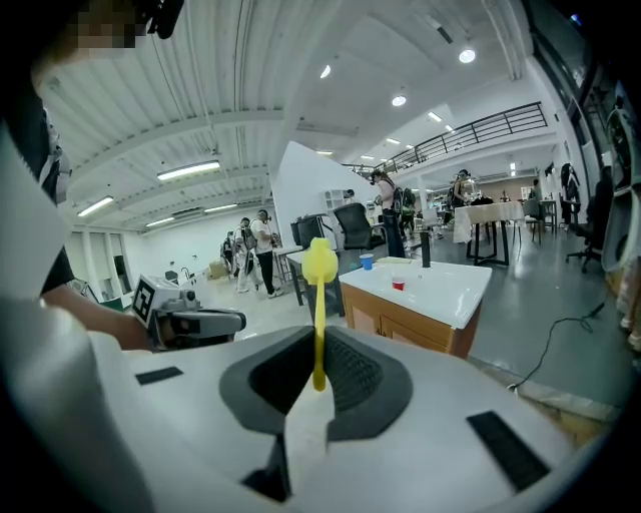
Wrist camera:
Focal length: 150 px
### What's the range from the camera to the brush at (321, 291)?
~0.131 m.

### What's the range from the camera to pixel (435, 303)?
~0.385 m.

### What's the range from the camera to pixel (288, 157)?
~3.495 m.

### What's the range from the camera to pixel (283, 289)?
~3.012 m.

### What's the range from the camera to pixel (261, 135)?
~2.205 m.

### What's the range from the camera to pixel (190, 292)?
~0.216 m.

